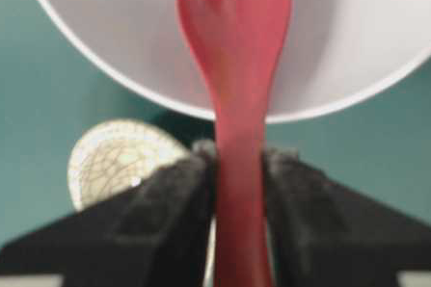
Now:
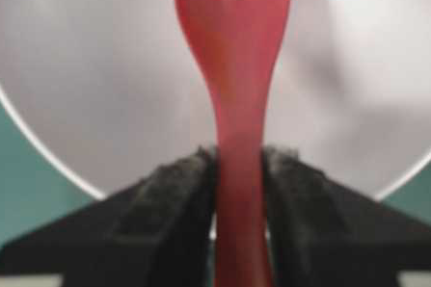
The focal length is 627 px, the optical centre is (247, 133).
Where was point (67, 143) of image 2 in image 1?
[87, 10]
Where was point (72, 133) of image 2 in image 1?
[91, 0]
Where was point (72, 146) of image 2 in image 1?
[92, 13]
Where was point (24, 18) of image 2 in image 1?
out of view
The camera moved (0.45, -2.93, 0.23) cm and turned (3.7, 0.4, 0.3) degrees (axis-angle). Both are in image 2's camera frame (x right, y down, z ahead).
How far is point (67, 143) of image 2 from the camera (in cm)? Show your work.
Match in image 1: (87, 10)
Lens distortion: small
Without the rotation = (87, 10) rotated by (-3.7, -0.4, -0.3) degrees = (83, 52)
Shift in y = 52 - 143 = -91 px
Pixels from centre = 52 - 133 = -81 px
Depth = (focal length · move down - pixels from centre · move ahead) / shift = (627 · (-2.93) - (-81) · 0.23) / (-91) = (-1837.11 - (-18.63)) / (-91) = -1818.48 / (-91) = 20.0 cm
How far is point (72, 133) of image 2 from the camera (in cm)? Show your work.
Match in image 1: (91, 0)
Lens distortion: small
Without the rotation = (91, 0) rotated by (-3.7, -0.4, -0.3) degrees = (88, 42)
Shift in y = 42 - 133 = -91 px
Pixels from centre = 42 - 133 = -91 px
Depth = (focal length · move down - pixels from centre · move ahead) / shift = (627 · (-2.93) - (-91) · 0.23) / (-91) = (-1837.11 - (-20.93)) / (-91) = -1816.18 / (-91) = 20.0 cm
